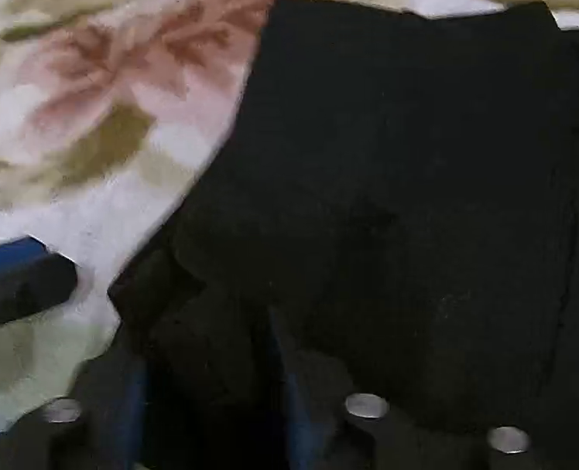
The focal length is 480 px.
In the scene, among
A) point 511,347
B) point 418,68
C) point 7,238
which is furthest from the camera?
point 7,238

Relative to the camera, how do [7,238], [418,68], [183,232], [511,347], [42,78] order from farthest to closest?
[42,78] → [7,238] → [418,68] → [183,232] → [511,347]

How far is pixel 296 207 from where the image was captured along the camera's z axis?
139 millimetres

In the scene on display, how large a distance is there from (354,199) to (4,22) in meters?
0.326

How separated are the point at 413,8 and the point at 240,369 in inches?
8.15

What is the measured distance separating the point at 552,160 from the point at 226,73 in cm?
16.0

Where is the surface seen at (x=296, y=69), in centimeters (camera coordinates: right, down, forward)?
(0.4, -6.0, 16.5)

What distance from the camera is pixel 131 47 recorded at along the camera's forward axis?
28.6 cm

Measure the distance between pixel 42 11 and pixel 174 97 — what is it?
0.184 m

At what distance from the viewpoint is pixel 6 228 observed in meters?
0.208

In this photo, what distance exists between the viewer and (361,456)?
0.073 metres

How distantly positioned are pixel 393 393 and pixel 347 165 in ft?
0.224

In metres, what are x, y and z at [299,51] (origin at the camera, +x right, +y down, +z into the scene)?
(0.005, -0.069, 0.170)

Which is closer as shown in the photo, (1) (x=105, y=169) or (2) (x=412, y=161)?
(2) (x=412, y=161)

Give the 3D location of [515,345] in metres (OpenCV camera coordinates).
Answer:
(0.058, 0.028, 0.110)

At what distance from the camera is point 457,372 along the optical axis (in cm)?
11.0

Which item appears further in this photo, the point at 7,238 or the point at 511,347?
the point at 7,238

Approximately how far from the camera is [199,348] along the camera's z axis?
0.118 m

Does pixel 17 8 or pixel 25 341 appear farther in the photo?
pixel 17 8

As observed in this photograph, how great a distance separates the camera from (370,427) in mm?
75

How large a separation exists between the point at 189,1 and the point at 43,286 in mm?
221

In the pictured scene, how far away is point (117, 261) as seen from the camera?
0.589 ft

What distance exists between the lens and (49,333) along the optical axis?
0.169 m
